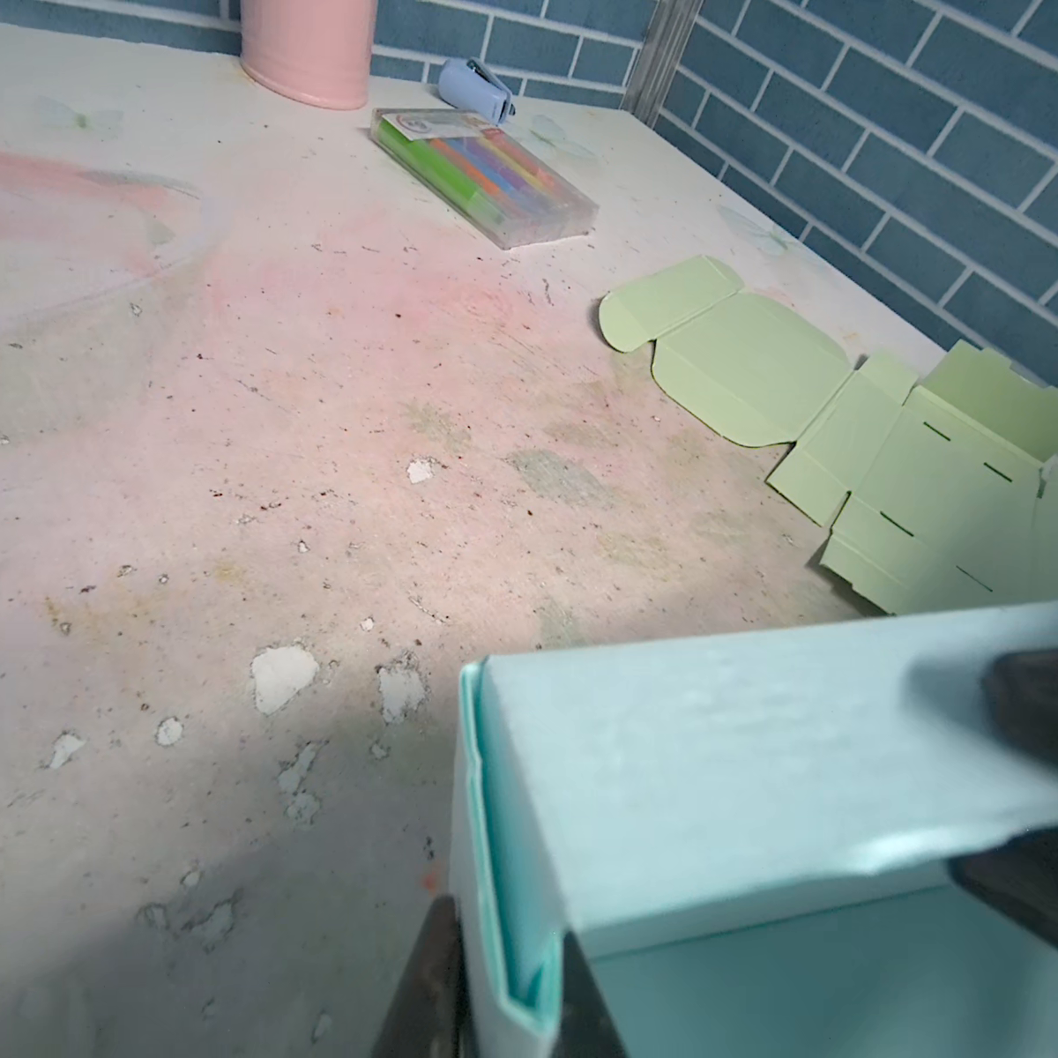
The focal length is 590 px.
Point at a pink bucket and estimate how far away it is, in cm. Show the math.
Position in the image: (304, 38)
Edge pixels: (242, 54), (370, 54)
Size in the image = 370 − 242 = 128 px
True size ≈ 9.0 cm
Depth = focal length × true size ÷ size in the image = 590 × 9.0 ÷ 128 = 41.5 cm
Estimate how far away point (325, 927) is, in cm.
14.5
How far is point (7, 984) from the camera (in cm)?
12.4
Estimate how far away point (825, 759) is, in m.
0.08
